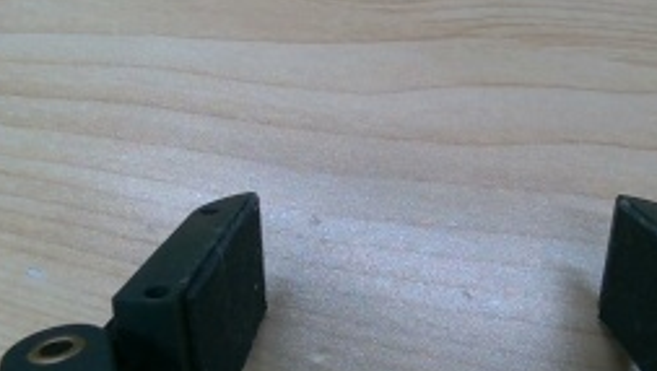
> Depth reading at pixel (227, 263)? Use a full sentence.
Pixel (227, 263) is at a depth of 0.08 metres.
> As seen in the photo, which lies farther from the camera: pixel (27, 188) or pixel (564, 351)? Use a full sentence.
Between pixel (564, 351) and pixel (27, 188), the one that lies farther from the camera is pixel (27, 188).
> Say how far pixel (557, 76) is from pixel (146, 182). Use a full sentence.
The direct distance between pixel (557, 76) and pixel (146, 182) works out to 0.10 metres.
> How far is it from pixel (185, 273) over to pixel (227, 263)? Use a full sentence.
The distance of pixel (185, 273) from pixel (227, 263) is about 0.01 metres.
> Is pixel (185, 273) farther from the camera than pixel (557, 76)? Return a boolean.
False
